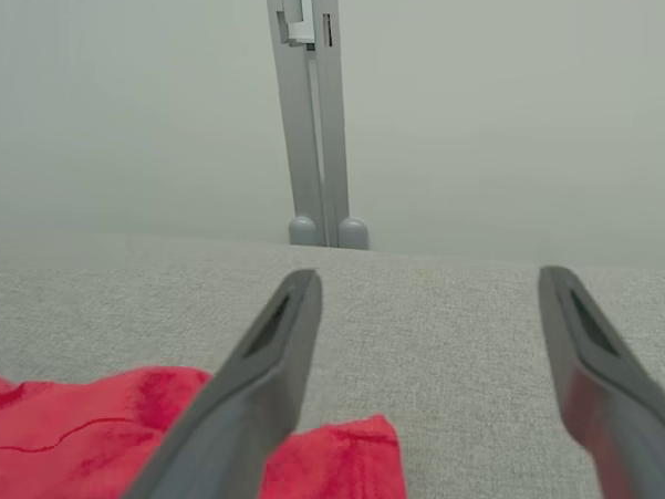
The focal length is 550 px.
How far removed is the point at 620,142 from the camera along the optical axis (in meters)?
0.607

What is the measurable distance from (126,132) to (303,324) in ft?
2.437

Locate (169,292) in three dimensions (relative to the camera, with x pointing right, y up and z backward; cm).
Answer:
(-11.2, -3.0, -39.4)

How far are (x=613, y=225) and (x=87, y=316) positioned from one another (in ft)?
1.945

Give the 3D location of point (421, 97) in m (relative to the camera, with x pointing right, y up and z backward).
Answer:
(0.103, 0.181, -0.642)

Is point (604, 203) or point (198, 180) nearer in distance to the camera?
point (604, 203)

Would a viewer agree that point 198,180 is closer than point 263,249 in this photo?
No

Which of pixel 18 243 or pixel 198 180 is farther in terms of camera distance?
pixel 198 180

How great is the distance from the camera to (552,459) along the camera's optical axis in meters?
0.249

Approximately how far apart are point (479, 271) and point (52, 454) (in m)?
0.287

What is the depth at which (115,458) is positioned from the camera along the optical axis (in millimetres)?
218

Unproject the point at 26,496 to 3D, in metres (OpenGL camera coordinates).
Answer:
(-0.109, -0.088, -0.207)

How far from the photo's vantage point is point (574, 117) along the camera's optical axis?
607 mm

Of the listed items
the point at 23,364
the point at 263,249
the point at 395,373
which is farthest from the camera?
the point at 263,249

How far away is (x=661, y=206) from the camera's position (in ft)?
2.077

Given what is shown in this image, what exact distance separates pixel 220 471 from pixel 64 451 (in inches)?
7.02

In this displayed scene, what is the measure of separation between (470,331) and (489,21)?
398 millimetres

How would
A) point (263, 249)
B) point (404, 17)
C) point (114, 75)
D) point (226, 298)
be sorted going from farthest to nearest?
point (114, 75)
point (404, 17)
point (263, 249)
point (226, 298)

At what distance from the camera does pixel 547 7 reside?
21.92 inches

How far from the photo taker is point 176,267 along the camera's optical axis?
1.413ft

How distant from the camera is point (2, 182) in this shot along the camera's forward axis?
0.863 metres

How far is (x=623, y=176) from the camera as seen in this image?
0.626 metres

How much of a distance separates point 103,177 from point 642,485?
0.843 meters
